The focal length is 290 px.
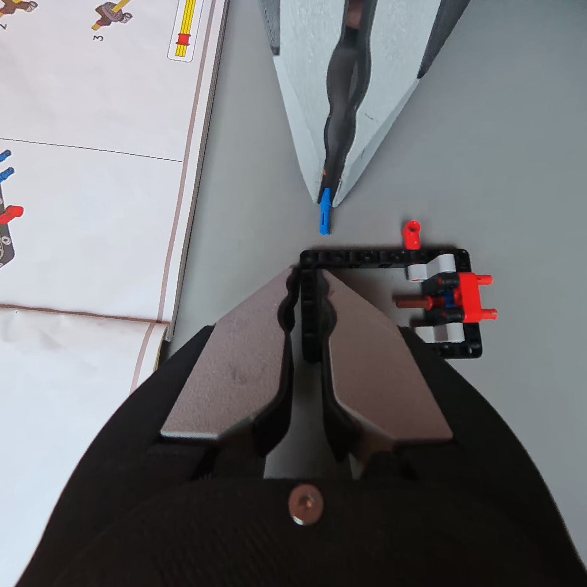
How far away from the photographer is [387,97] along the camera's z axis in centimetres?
12.6

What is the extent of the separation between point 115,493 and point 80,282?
0.119 metres

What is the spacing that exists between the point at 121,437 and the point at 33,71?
208 mm

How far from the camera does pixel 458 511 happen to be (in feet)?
0.153

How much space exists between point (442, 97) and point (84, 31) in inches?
8.28

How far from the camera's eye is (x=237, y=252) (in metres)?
0.156

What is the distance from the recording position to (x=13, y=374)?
0.132m

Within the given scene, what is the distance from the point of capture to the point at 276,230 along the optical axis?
159mm

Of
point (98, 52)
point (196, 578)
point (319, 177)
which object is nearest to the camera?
point (196, 578)

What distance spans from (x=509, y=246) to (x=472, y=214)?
0.028m

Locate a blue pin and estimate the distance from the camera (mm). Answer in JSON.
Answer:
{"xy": [325, 214], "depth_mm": 153}

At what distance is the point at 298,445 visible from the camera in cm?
13.7

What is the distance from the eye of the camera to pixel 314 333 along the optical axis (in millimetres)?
142

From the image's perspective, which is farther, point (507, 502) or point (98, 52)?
point (98, 52)

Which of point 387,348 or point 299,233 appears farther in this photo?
point 299,233

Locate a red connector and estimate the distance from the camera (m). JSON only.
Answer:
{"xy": [412, 234], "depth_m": 0.152}

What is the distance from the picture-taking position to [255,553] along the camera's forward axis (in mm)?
44

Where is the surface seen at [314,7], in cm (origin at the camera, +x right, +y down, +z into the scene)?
(0.8, -10.6, 11.1)

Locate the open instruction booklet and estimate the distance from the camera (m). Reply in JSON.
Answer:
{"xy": [72, 138], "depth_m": 0.161}

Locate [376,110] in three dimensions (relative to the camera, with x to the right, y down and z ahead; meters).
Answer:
(0.037, -0.080, 0.128)
